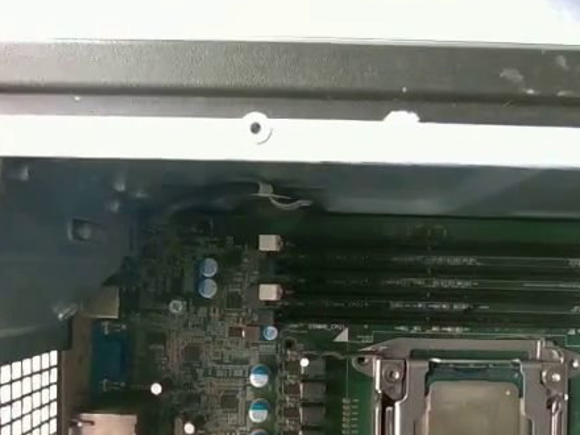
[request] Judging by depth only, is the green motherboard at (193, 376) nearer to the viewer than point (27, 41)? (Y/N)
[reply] N
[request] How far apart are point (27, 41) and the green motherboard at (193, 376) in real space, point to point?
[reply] I get 6.7 inches.
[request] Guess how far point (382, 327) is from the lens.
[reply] Roughly 8.9 inches from the viewpoint.
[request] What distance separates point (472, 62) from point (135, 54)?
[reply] It's about 2.1 inches.
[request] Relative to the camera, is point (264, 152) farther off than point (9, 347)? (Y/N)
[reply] N
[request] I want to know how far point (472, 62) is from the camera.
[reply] Its depth is about 3.2 inches.
